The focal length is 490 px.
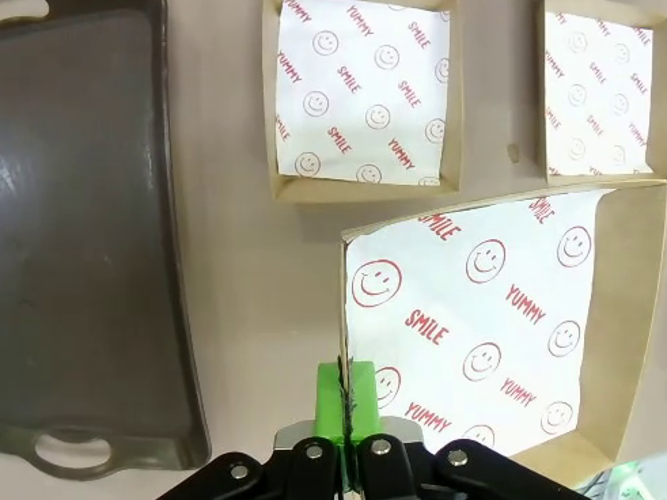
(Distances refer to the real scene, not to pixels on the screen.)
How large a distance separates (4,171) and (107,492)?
1.035 feet

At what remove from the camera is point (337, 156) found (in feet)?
1.142

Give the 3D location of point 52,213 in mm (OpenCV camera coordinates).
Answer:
(-218, -26, 338)

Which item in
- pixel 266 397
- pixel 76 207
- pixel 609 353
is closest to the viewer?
pixel 609 353

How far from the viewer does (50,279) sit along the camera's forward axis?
352 mm

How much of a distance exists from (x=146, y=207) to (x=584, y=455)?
323 mm

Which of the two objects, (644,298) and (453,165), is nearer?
(644,298)

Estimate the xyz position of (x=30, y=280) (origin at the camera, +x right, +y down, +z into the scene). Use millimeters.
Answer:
(-248, 26, 351)

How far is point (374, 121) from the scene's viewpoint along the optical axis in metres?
0.343

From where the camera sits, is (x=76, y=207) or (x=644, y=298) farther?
(x=76, y=207)

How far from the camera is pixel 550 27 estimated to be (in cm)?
33.5

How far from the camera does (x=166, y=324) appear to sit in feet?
1.214

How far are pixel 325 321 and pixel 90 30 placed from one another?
28.8 centimetres

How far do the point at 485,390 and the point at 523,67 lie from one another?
271 millimetres

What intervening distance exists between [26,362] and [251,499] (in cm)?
38.2

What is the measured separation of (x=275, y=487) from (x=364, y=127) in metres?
0.287

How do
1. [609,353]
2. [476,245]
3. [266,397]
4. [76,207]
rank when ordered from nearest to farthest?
[476,245] < [609,353] < [76,207] < [266,397]

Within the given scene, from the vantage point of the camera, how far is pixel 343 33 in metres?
0.325

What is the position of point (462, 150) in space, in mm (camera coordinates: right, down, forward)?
(90, -70, 332)

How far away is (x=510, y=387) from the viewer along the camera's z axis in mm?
187

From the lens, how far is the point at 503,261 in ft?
0.543

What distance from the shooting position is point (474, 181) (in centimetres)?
36.7

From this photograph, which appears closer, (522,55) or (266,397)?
(522,55)
